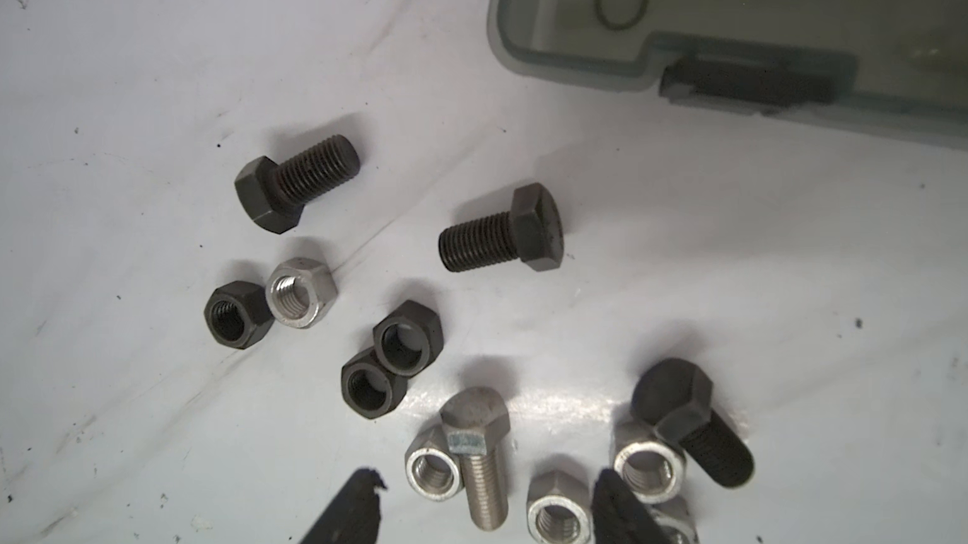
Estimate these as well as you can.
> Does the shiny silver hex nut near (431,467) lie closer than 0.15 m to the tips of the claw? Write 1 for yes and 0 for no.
1
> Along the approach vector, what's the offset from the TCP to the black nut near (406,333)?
Approximately 7.5 cm.
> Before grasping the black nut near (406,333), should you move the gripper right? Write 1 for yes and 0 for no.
0
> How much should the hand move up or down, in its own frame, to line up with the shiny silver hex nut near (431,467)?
Down: 6.2 cm.
